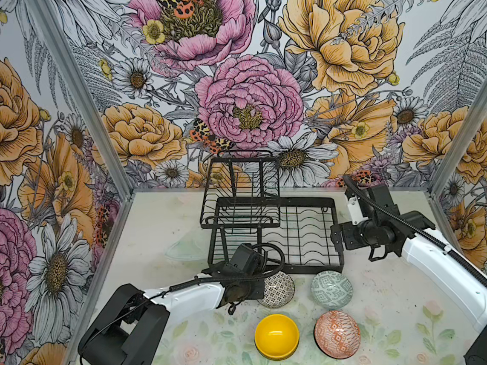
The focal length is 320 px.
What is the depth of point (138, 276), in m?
1.017
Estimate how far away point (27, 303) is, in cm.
76.0
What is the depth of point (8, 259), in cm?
70.7
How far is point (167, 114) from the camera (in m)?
1.034
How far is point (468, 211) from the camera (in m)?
1.091
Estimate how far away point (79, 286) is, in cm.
97.0
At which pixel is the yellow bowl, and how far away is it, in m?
(278, 339), 0.832 m
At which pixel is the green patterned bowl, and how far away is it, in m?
(332, 290), 0.958 m
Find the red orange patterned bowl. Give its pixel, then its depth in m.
(337, 334), 0.864 m
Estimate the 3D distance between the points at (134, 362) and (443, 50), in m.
1.042
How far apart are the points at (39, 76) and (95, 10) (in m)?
0.216
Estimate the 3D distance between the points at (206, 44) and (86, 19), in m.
0.303
